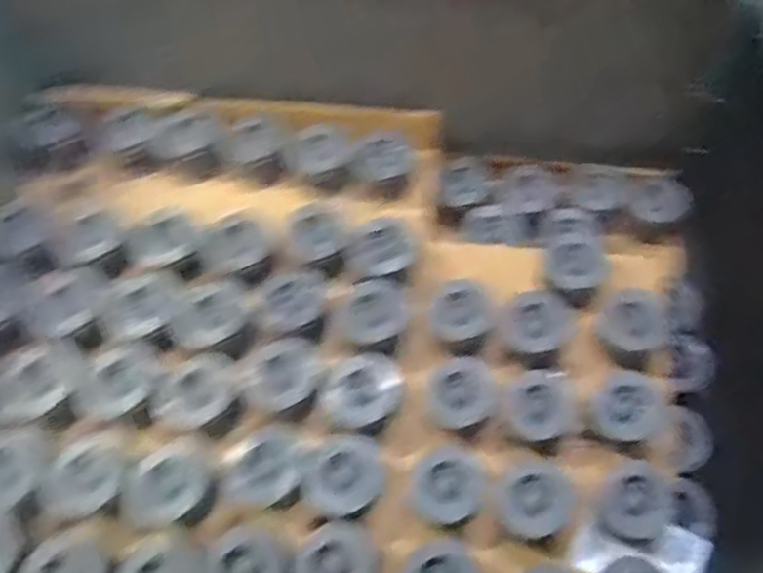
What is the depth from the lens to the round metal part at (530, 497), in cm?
95.7
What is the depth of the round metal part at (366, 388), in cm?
101.5
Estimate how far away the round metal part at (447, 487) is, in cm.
95.9
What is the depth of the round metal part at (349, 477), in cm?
95.5
